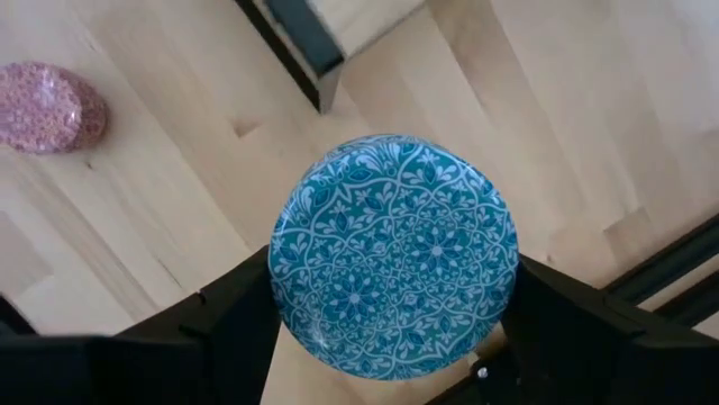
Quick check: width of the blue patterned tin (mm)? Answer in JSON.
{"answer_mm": 57}
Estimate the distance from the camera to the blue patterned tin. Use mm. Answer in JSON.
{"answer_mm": 82}
